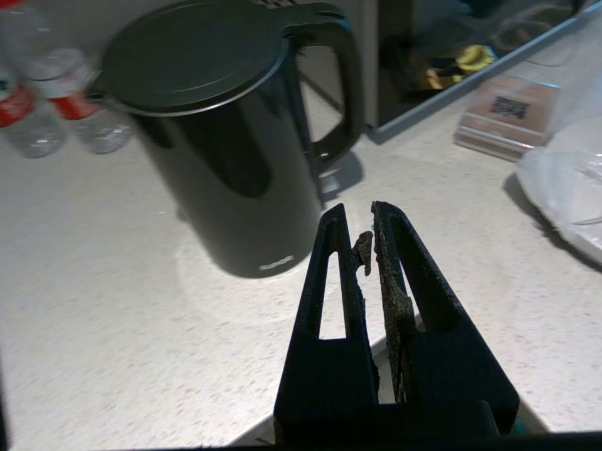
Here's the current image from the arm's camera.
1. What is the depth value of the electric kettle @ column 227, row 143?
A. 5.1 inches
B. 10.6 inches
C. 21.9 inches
B
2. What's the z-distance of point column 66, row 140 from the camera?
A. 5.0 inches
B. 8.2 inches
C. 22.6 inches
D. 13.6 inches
C
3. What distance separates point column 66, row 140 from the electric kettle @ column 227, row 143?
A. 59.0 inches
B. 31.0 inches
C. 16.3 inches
C
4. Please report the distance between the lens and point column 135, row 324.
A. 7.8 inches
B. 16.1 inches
B
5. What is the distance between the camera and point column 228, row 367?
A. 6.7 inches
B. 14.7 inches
B
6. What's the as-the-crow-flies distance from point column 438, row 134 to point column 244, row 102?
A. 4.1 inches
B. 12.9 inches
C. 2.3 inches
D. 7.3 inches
B
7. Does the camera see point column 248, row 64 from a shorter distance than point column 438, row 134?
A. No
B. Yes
B
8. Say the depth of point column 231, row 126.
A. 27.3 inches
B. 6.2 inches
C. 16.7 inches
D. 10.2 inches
D
